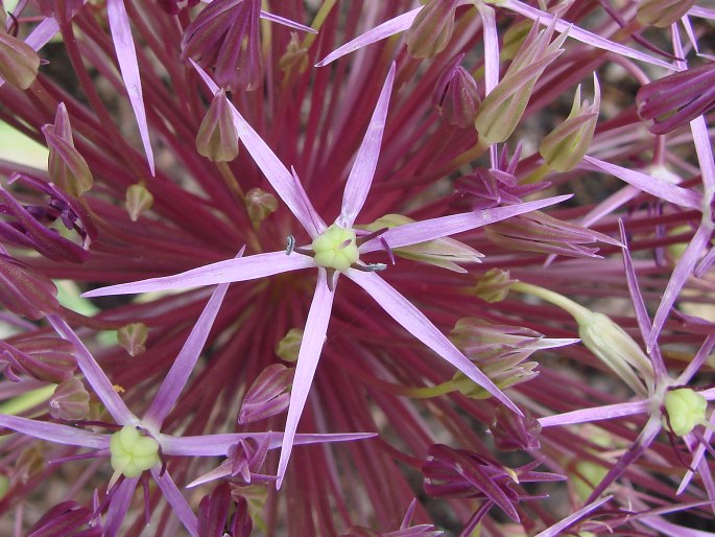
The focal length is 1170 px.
What depth does the camera see the dried bud husk @ <517, 86> at?
(A) 8.8 cm
(B) 4.5 cm
A
Based on this photo, what's the distance between the dried bud husk @ <517, 86> and the pointed purple petal @ <214, 275>?
(A) 12.2 cm
(B) 2.7 cm
(C) 5.7 cm
B
Q: distance between the green ovary at flower center @ <133, 451> and the purple flower bud @ <66, 157>?
(A) 2.3 cm
(B) 1.2 cm
(C) 0.6 cm
(D) 4.5 cm
A
I'd like the distance from the camera to the point at <650, 397>.
(A) 19.1 cm
(B) 9.8 cm
B
If you measured straight from the star-shaped bloom @ <339, 260> to the unopened bud @ <572, 134> with a ruler, what would you get?
(A) 2.2 cm
(B) 1.1 cm
A
Which would the camera see as farther away: the point at <277, 305> or the star-shaped bloom @ <339, 260>?
(A) the point at <277, 305>
(B) the star-shaped bloom @ <339, 260>
A
In this photo, does the unopened bud @ <572, 134> lie less than 4.6 cm from the point the shot was taken from?
(A) Yes
(B) No
B
